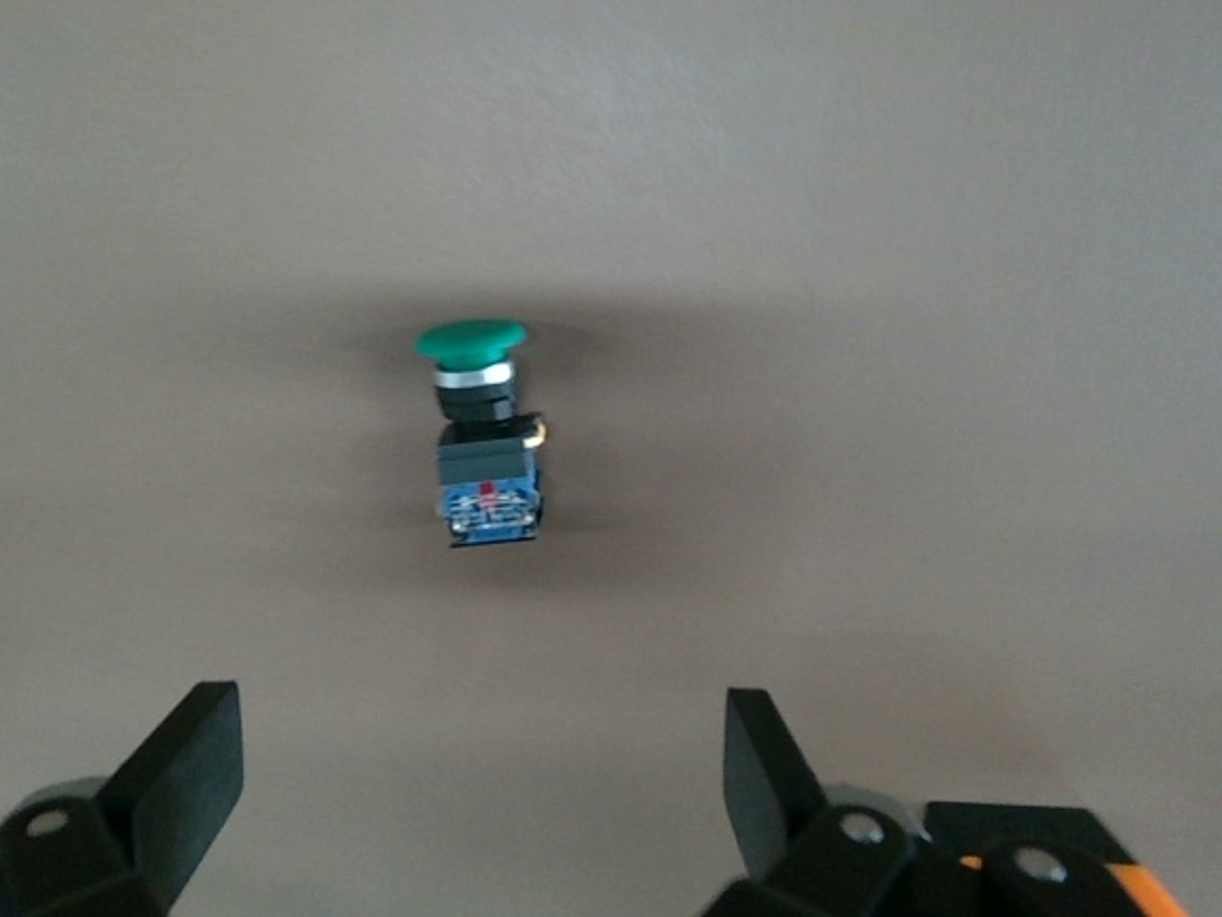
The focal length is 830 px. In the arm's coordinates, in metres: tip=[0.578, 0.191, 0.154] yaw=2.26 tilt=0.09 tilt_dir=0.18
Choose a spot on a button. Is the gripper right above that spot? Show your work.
Button: pixel (483, 438)
Spot straight below the gripper: (527, 503)
Offset right in the picture ≈ -0.014 m
Offset up in the picture ≈ 0.023 m
Picture right, in the arm's axes = (cos(yaw), sin(yaw)) = (cos(2.26), sin(2.26)) = (-0.636, 0.772)
Picture up, in the arm's axes = (-sin(yaw), cos(yaw)) = (-0.772, -0.636)
Move = offset right × picture right + offset up × picture up = -0.014 × (-0.636, 0.772) + 0.023 × (-0.772, -0.636) = (-0.009, -0.025) m
Goal = tip + move = (0.578, 0.191) + (-0.009, -0.025) = (0.569, 0.166) m
Length of the move = √((-0.009)² + (-0.025)²) = 0.027 m
Lined up (within 0.02 m)? 0.027 ≥ 0.02, so no
